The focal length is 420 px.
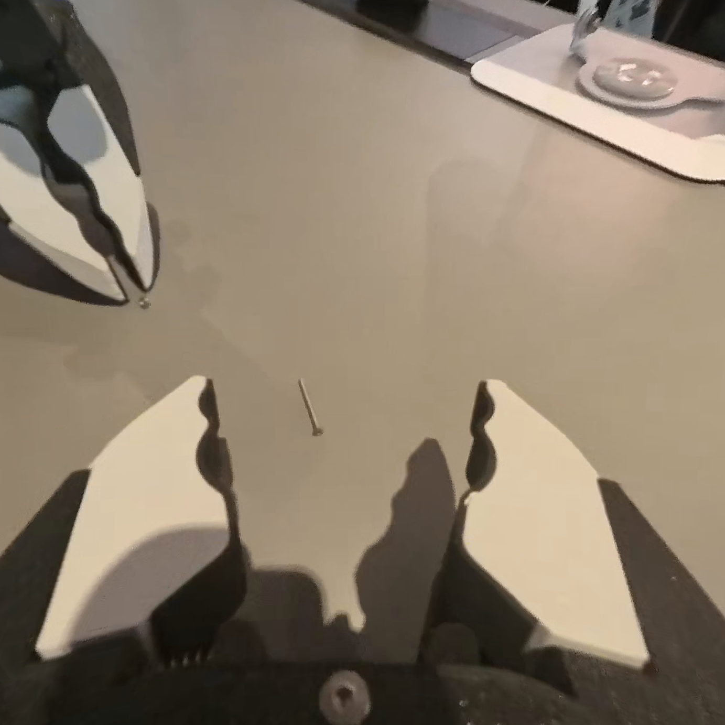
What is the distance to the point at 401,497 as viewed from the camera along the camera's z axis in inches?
6.83

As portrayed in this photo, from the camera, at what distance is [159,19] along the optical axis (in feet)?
1.560

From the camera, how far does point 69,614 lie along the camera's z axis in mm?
56

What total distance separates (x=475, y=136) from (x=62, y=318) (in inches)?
12.22

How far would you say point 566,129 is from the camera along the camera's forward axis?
35.1 cm

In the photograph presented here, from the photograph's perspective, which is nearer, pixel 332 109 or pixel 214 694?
pixel 214 694

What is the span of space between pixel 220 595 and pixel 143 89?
1.477 feet

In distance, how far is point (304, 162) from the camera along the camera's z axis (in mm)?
321

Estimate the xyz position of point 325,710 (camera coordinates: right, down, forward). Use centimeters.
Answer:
(-0.4, 4.0, 4.4)

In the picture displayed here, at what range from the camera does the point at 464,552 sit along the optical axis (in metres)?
0.069

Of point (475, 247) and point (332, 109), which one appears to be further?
point (332, 109)

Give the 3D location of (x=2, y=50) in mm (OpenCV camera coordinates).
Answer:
(-152, -129, 189)

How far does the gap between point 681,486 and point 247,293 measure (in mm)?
229

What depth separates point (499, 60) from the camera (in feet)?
1.345

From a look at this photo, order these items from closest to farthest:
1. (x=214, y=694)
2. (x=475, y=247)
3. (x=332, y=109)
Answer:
(x=214, y=694) → (x=475, y=247) → (x=332, y=109)

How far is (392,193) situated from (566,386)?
6.84 inches

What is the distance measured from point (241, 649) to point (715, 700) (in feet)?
0.203

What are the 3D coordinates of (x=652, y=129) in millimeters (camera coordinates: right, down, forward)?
(214, -168, 343)

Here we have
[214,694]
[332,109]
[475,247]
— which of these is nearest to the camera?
[214,694]

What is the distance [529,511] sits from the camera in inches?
3.07

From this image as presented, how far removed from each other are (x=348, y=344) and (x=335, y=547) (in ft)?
0.337

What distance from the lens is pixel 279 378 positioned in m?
0.209
